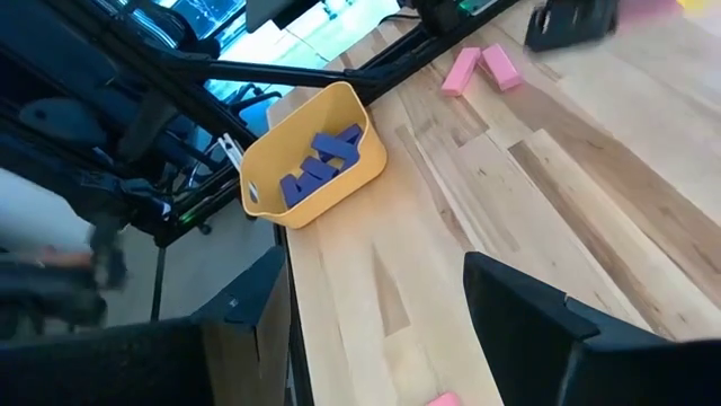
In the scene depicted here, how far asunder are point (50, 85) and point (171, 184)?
1010 millimetres

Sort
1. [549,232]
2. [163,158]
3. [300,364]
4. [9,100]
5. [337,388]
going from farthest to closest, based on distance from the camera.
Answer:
[163,158], [9,100], [300,364], [337,388], [549,232]

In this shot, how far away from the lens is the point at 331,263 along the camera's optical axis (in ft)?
1.556

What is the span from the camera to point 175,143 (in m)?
2.354

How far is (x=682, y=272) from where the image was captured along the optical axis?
0.938 feet

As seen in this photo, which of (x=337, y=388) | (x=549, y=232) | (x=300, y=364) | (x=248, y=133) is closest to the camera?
(x=549, y=232)

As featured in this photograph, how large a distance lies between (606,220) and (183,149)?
2483 millimetres

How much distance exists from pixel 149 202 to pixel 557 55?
0.685 meters

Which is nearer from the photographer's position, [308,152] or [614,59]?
[614,59]

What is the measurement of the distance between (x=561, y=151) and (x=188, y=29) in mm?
2582

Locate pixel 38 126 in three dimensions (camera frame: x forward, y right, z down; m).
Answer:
(1.602, -1.457, -0.343)

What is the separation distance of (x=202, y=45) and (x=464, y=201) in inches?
91.16

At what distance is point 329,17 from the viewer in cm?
267.7

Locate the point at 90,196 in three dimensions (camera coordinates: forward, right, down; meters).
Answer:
(0.569, -0.436, -0.012)

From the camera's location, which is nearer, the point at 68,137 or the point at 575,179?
the point at 575,179

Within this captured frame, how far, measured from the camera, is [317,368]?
411 millimetres

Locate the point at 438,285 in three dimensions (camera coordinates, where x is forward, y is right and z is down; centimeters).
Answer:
(38.4, 7.4, 8.5)

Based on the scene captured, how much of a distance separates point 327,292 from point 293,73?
0.313m

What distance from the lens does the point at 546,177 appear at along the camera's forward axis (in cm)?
38.1

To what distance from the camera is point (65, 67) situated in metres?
1.969

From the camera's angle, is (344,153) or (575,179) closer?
(575,179)

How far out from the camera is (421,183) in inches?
18.17

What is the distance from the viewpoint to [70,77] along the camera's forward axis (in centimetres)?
196.9
